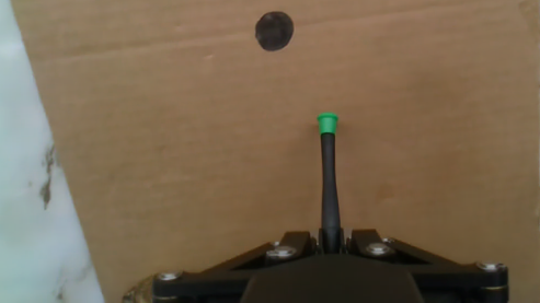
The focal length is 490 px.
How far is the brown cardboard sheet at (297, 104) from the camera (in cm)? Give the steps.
Real size ≈ 29.3 cm
Opposite edges: (45, 106), (539, 104)
Size in the image = √((539 - 45)² + (106 - 104)²) = 494 px
Distance from the camera = focal length × real size / size in the image = 490 × 29.3 / 494 = 29.1 cm
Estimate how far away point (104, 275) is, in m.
0.32
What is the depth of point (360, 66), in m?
0.29
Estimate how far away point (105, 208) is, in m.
0.30
